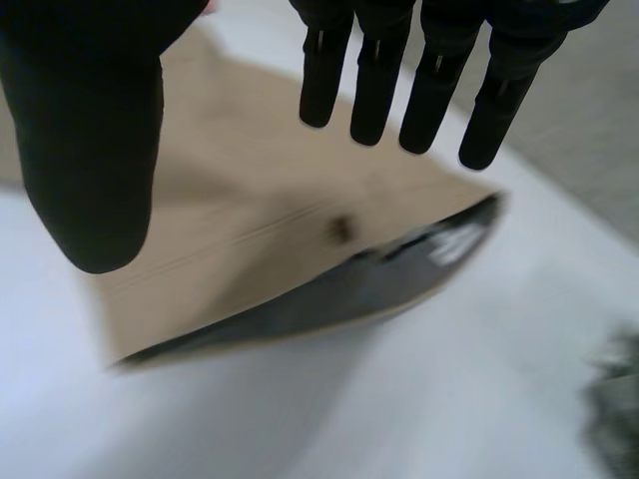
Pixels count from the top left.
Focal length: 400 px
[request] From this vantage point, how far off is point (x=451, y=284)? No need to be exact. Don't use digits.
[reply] Three hundred forty-three millimetres.
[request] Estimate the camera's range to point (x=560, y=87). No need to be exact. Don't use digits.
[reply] Five hundred forty-six millimetres.
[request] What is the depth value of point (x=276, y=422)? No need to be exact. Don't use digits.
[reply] Two hundred fourteen millimetres.
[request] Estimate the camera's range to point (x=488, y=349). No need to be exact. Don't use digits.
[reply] Three hundred seven millimetres.
